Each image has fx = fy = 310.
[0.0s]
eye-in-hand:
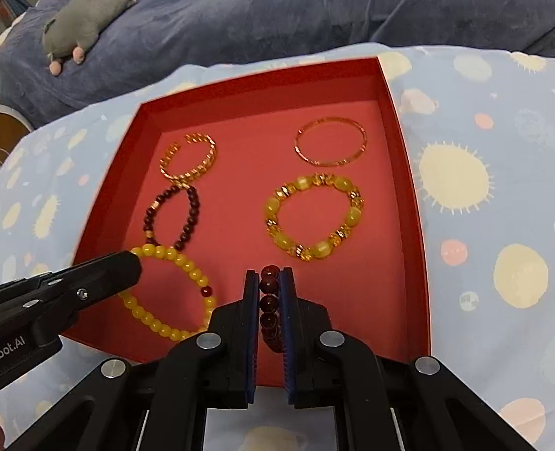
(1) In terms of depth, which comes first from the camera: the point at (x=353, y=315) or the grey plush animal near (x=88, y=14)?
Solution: The point at (x=353, y=315).
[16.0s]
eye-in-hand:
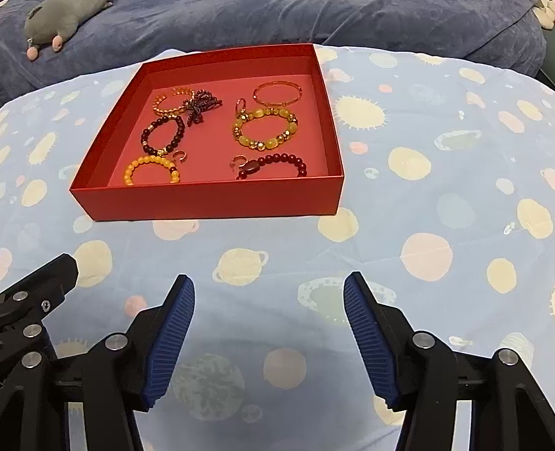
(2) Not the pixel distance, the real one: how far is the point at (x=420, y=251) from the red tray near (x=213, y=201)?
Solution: 17.6 cm.
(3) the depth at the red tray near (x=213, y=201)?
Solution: 24.6 cm.
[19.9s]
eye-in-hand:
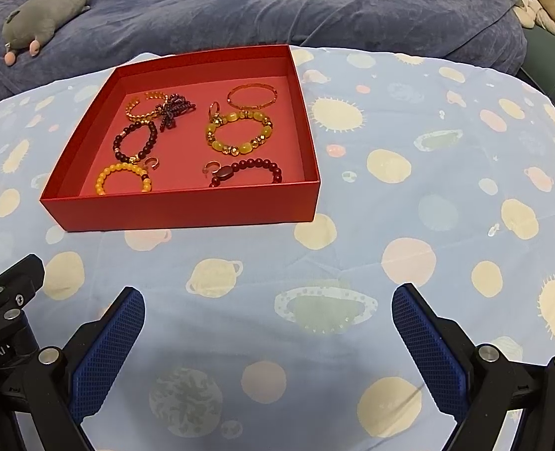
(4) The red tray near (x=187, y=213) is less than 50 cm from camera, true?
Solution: Yes.
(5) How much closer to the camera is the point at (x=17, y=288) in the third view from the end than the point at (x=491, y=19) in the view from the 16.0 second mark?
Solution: 54.8 cm.
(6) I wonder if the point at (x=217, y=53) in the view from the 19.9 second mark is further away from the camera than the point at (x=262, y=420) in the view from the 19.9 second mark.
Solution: Yes.
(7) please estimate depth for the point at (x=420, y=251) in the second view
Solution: 23.8 cm.
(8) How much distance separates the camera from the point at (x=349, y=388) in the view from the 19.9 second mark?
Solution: 18.2 cm.
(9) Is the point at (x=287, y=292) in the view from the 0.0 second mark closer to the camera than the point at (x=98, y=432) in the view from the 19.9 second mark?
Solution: Yes.
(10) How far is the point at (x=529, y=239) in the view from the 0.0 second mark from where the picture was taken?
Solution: 16.6 cm.
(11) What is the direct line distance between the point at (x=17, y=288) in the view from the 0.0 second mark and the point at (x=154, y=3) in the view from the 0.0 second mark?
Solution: 109.8 cm.
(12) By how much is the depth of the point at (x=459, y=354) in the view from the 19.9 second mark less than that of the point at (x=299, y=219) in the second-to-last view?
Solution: 19.8 cm.
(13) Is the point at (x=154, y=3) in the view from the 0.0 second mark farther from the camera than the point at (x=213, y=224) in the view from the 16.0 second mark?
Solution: Yes.
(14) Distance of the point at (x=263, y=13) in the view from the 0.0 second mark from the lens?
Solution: 61.1 cm.
